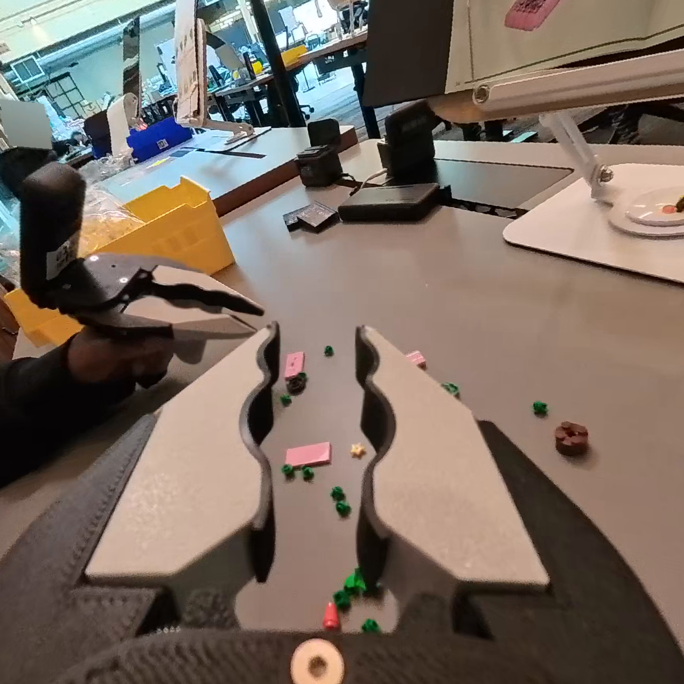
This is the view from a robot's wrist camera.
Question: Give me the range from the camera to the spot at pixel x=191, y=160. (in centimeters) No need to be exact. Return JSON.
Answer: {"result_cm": 138}

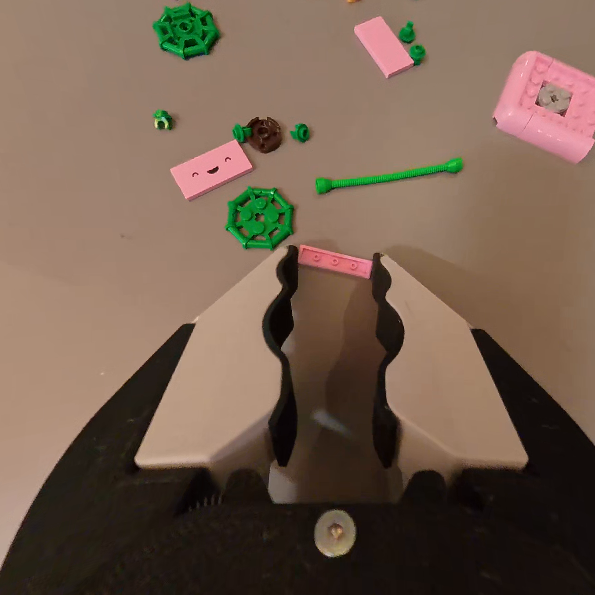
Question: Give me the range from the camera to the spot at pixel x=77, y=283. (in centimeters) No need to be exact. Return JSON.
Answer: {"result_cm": 16}

